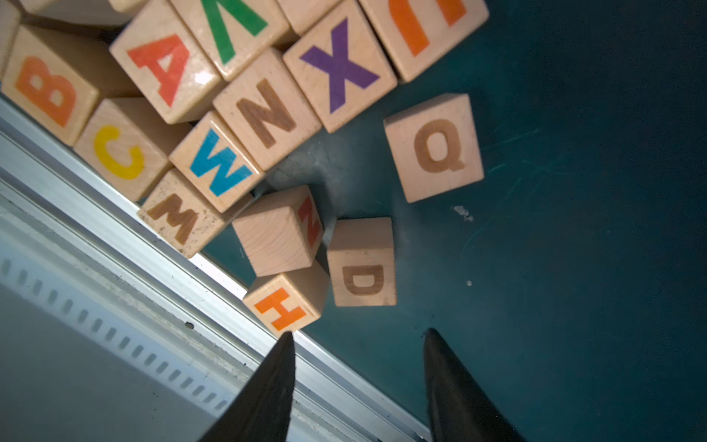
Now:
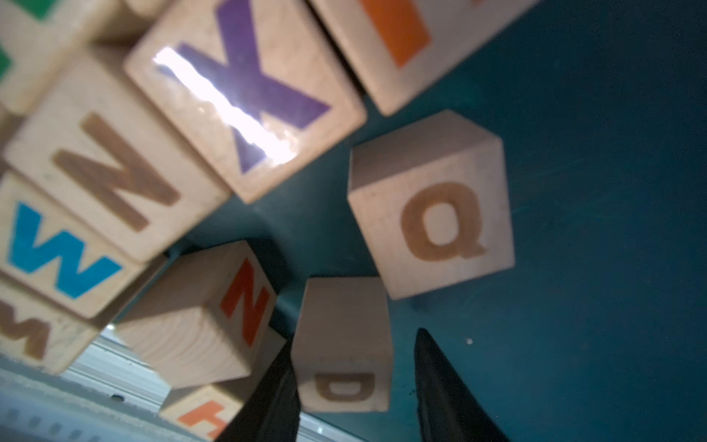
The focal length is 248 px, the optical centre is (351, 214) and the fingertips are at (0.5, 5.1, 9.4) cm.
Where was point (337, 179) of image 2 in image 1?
[373, 138]
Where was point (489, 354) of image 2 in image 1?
[485, 294]
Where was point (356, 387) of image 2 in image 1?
[371, 280]
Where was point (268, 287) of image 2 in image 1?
[319, 222]
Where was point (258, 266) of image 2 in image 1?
[314, 205]
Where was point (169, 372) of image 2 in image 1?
[258, 260]
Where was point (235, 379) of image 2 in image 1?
[300, 269]
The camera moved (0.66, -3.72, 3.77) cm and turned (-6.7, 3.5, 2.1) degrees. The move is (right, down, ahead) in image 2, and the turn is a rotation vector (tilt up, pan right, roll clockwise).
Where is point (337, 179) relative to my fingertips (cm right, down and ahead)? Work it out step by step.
Match in image 1: (373, 138)
Lens distortion: small, but non-square pixels can throw off triangulation
Estimated depth ≈ 7.9 cm
Right of the camera = (x - centre x) * depth / focal length = (337 - 351) * 7.9 / 248 = -0.4 cm
Down from the camera = (y - centre y) * depth / focal length = (179 - 214) * 7.9 / 248 = -1.1 cm
Offset = (right, down, depth) - fingertips = (-0.4, -1.1, 7.9) - (0.5, 5.1, 9.4) = (-0.9, -6.2, -1.5) cm
Between the fingers? no
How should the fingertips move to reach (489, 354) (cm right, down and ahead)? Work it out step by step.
Match in image 1: (485, 294)
Lens distortion: small
Corrected for the turn = (485, 294) rotated by (6.7, -3.5, -2.1) degrees = (465, 257)
Disparity in y = 257 - 354 = -97 px
Pixels from centre = 257 - 214 = 43 px
Depth = (focal length * move down - pixels from centre * move ahead) / disparity = (248 * (-3.72) - 43 * 3.77) / (-97) = (-922.56 - 162.11) / (-97) = -1084.67 / (-97) = 11.2 cm
Right of the camera ≈ 6.3 cm
Down from the camera ≈ 5.9 cm
Offset = (right, down, depth) - fingertips = (6.3, 5.9, 11.2) - (0.5, 5.1, 9.4) = (5.8, 0.8, 1.8) cm
Between the fingers? no
